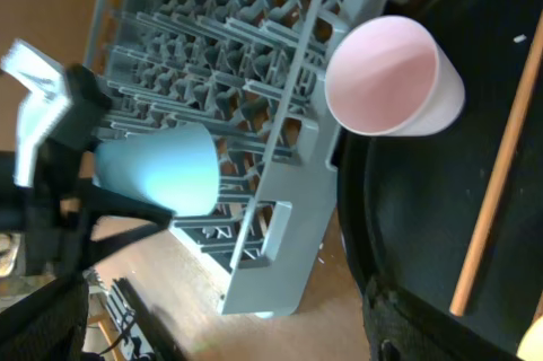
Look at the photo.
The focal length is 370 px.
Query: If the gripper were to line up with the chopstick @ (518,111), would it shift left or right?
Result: right
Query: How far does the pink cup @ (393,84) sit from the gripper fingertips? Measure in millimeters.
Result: 222 mm
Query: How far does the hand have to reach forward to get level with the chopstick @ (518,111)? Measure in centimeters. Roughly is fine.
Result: 16 cm
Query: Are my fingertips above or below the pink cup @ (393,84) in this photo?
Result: below
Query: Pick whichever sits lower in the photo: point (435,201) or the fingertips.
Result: the fingertips
